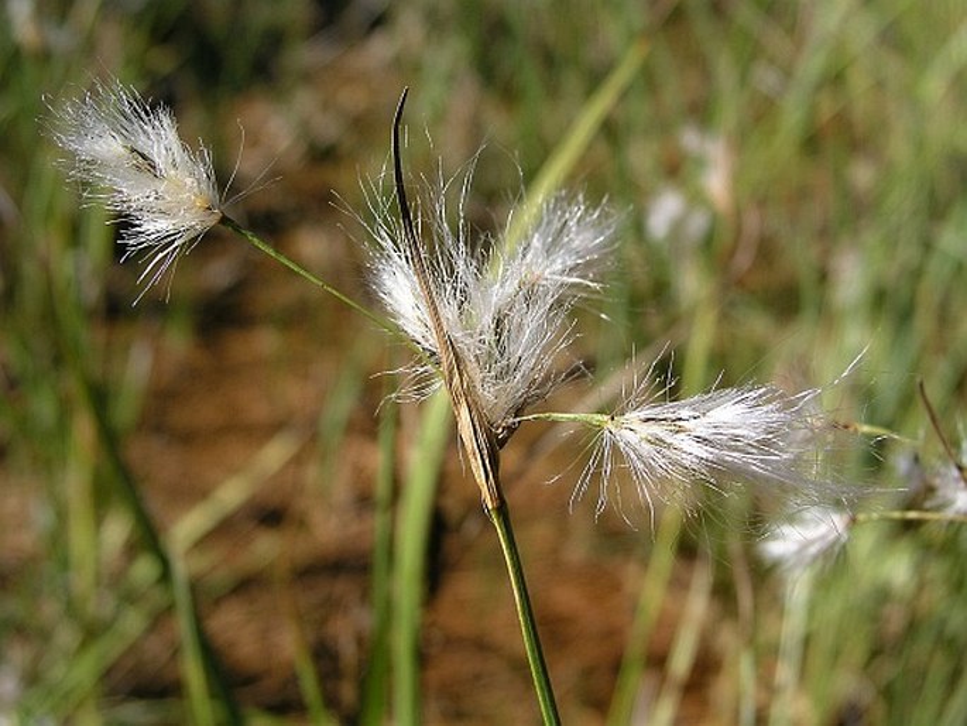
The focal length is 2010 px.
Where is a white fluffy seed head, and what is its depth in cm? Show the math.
Position in the image: (710, 445)
Endpoints: (592, 451), (826, 445)
Size in the image = √((826 − 592)² + (451 − 445)²) = 234 px
True size ≈ 2.4 cm
Depth = focal length × true size / size in the image = 2010 × 2.4 / 234 = 20.6 cm
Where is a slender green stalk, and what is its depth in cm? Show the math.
Position in the image: (381, 576)
Endpoints: (373, 723), (390, 401)
Size in the image = √((390 − 373)² + (723 − 401)²) = 322 px
True size ≈ 5.0 cm
Depth = focal length × true size / size in the image = 2010 × 5.0 / 322 = 31.2 cm
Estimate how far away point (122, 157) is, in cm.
21.1
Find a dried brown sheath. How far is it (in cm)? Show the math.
Position in the image: (449, 352)
Endpoints: (404, 89), (494, 507)
Size in the image = √((494 − 404)² + (507 − 89)²) = 428 px
True size ≈ 4.2 cm
Depth = focal length × true size / size in the image = 2010 × 4.2 / 428 = 19.7 cm
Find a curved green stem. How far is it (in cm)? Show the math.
Position in the image: (524, 615)
Endpoints: (499, 507), (552, 722)
Size in the image = √((552 − 499)² + (722 − 507)²) = 221 px
True size ≈ 2.2 cm
Depth = focal length × true size / size in the image = 2010 × 2.2 / 221 = 20.0 cm
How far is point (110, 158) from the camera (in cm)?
21.1
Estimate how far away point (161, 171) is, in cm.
20.8
